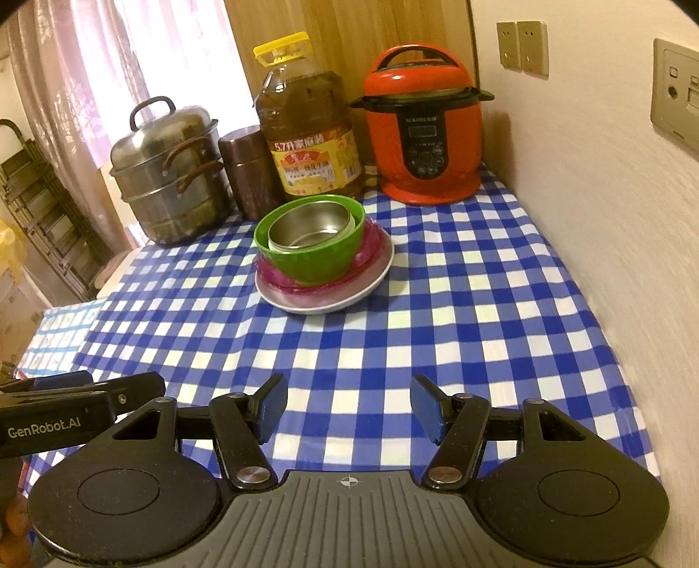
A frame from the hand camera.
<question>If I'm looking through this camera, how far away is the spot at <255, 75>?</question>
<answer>57.8 centimetres.</answer>
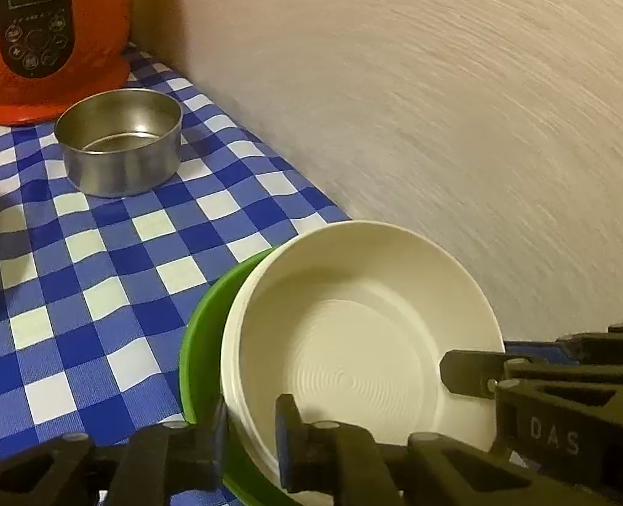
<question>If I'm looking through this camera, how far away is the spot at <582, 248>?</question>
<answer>23.4 centimetres.</answer>
